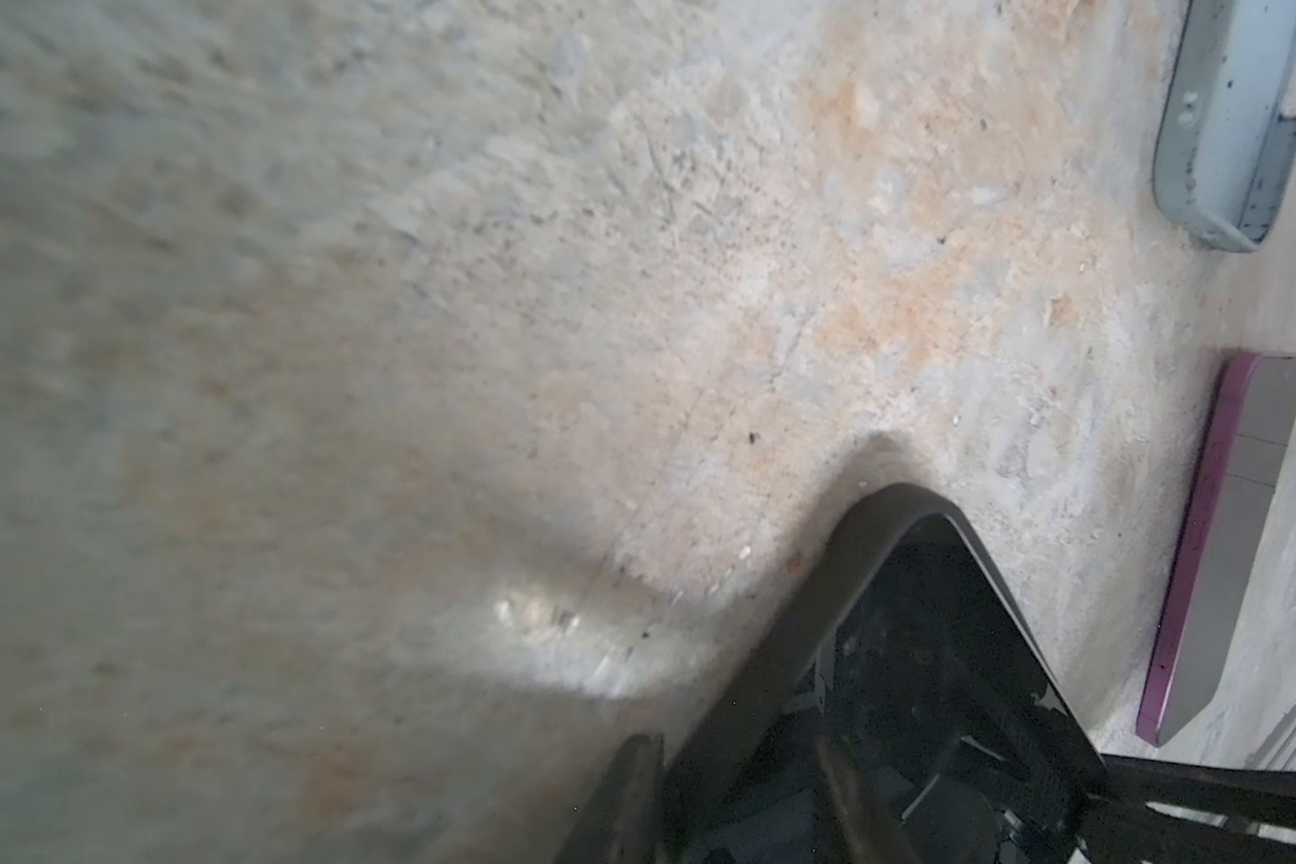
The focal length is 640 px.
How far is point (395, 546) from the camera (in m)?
0.07
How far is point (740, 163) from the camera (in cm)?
8.6
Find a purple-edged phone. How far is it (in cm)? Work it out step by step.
Pixel: (1264, 378)
Edge pixels: (1165, 743), (1269, 354)
Span in the image = sqrt((1269 - 1165)^2 + (743 - 354)^2) = 403 px
Physical span ≈ 14.8 cm
Distance from the camera = focal length * physical span / span in the image = 640 * 14.8 / 403 = 23.5 cm
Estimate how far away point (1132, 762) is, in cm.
18.6
